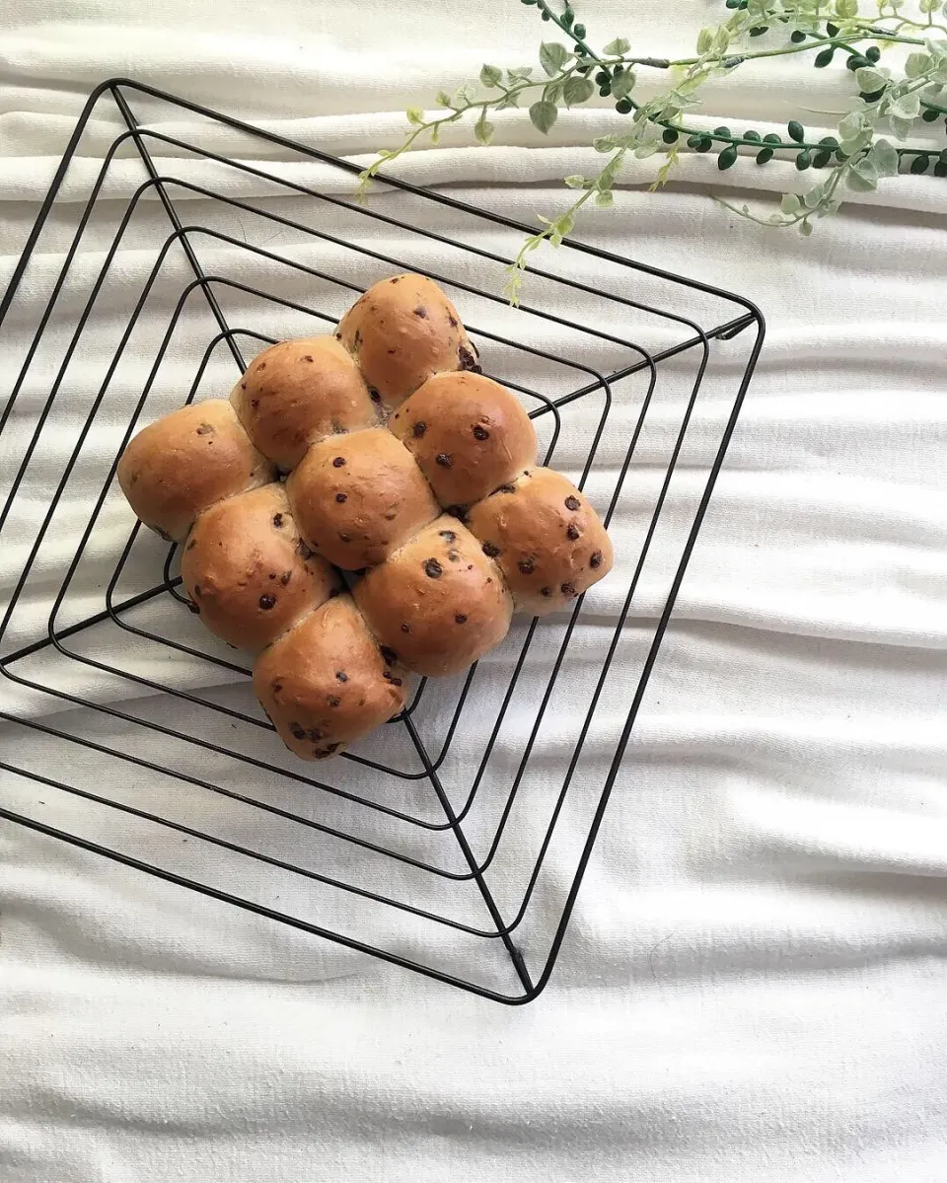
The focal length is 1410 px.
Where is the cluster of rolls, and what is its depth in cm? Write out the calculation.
Location: (363, 512)
Endpoints: (182, 569), (558, 474)
Span in pixels = sqrt((558 - 182)^2 + (569 - 474)^2) = 388 px
True span: about 16.3 cm
Distance from the camera = focal length * true span / span in pixels = 1410 * 16.3 / 388 = 59.2 cm
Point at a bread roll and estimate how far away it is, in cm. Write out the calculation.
Location: (252, 569)
Endpoints: (237, 497), (268, 643)
Span in pixels = sqrt((268 - 237)^2 + (643 - 497)^2) = 149 px
True span: about 6.3 cm
Distance from the camera = focal length * true span / span in pixels = 1410 * 6.3 / 149 = 59.6 cm
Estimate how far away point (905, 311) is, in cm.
69.1
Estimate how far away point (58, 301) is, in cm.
67.6
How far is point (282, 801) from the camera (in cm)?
65.9
